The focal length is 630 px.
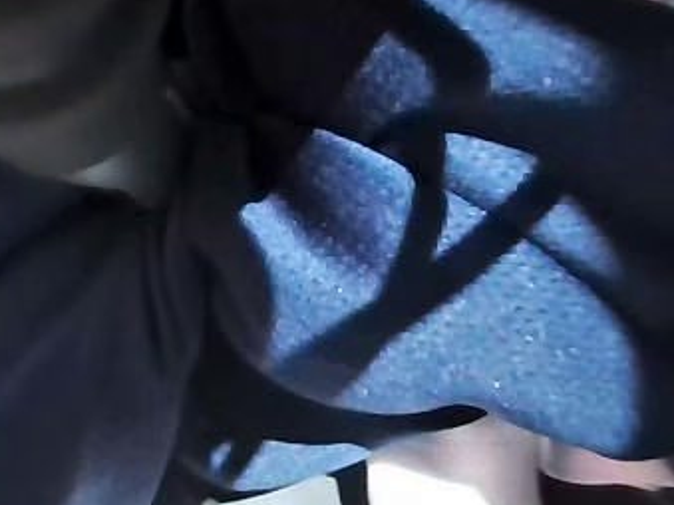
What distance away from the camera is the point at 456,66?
0.082 metres

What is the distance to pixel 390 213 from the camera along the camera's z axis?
8.1 cm

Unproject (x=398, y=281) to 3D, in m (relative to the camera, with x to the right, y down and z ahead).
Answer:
(0.007, 0.003, 0.082)

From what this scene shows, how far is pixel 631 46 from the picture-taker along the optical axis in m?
0.081

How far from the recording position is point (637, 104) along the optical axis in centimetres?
8.2

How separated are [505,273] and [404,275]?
0.013m

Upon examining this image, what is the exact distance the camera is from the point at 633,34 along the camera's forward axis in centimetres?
8.2

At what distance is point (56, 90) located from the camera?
63mm

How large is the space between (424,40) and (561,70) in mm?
17

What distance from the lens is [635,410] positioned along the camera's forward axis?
0.289 ft

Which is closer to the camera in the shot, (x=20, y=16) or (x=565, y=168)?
(x=20, y=16)

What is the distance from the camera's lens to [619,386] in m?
0.087

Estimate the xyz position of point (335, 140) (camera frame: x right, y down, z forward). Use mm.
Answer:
(0, -15, 82)

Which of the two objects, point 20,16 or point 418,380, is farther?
point 418,380

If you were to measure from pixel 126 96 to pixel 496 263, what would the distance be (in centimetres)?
5.0

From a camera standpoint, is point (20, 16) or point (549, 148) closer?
point (20, 16)
